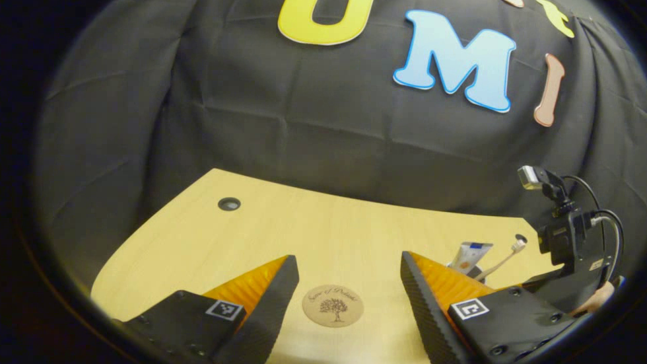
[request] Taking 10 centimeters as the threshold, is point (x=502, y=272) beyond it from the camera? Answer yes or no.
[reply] Yes
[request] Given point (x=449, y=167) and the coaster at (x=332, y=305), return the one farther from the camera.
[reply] point (x=449, y=167)
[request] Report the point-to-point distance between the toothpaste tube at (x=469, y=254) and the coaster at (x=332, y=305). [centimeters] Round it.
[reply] 24
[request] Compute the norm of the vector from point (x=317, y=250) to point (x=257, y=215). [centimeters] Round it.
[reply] 18
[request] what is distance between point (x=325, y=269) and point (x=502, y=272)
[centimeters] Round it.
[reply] 44
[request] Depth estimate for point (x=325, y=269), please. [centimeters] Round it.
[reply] 39
